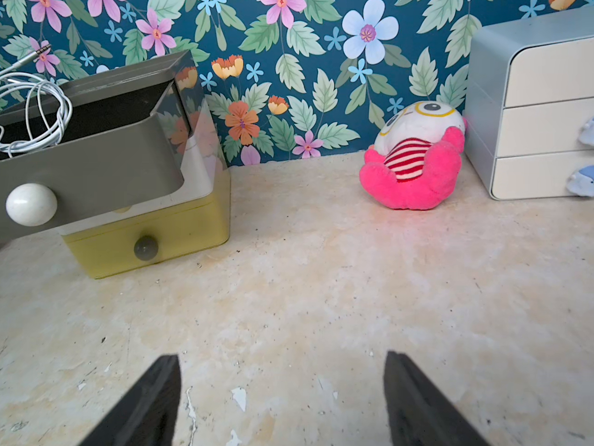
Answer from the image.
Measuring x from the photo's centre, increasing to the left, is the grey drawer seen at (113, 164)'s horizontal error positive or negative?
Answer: positive
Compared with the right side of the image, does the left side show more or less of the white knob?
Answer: more
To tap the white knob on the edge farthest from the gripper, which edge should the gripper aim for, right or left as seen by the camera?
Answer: left
